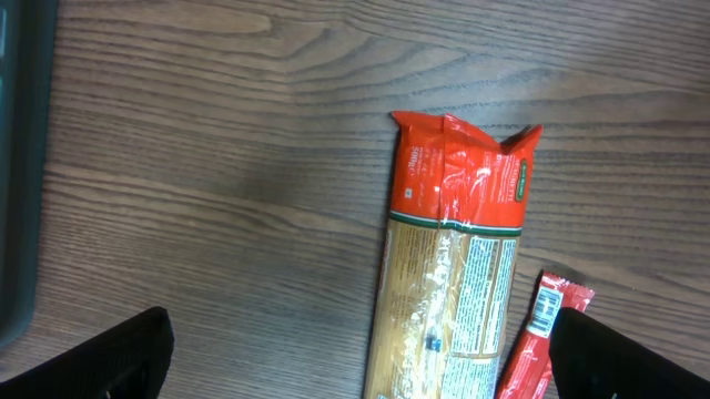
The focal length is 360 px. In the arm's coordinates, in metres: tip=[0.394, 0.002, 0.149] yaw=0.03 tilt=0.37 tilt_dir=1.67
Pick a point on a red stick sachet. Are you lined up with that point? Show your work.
Red stick sachet: pixel (528, 371)
Where the gripper would land: (361, 229)
Error right in the picture ≈ 0.117 m
Error up in the picture ≈ -0.097 m
Picture right, in the arm's axes = (cos(yaw), sin(yaw)) = (cos(0.03), sin(0.03)) = (1.000, 0.030)
Picture up, in the arm's axes = (-sin(yaw), cos(yaw)) = (-0.030, 1.000)
Move = error right × picture right + error up × picture up = 0.117 × (1.000, 0.030) + (-0.097) × (-0.030, 1.000) = (0.120, -0.093) m
Goal = tip + move = (0.394, 0.002) + (0.120, -0.093) = (0.514, -0.091) m
Length of the move = √(0.120² + (-0.093)²) = 0.152 m
Lined up (within 0.02 m)? 0.152 ≥ 0.02, so no
